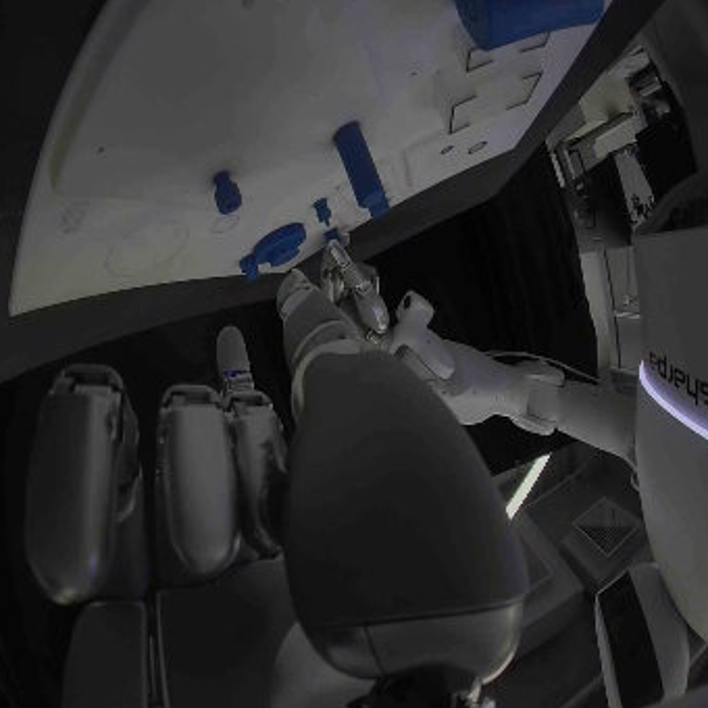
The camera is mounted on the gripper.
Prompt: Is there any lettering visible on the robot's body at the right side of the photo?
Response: Yes, there is lettering on the robot's body at the right side.

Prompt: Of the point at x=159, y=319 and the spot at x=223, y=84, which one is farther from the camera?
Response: point at x=159, y=319

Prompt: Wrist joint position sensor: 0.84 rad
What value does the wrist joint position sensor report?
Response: The wrist joint position sensor reports 0.84 rad.

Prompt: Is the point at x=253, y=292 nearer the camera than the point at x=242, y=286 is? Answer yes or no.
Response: No.

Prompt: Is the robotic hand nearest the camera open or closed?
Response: The hand nearest the camera appears to be open, with its fingers extended and nothing held between them.

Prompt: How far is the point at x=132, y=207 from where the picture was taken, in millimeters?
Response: 113

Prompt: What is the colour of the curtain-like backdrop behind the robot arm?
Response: Black

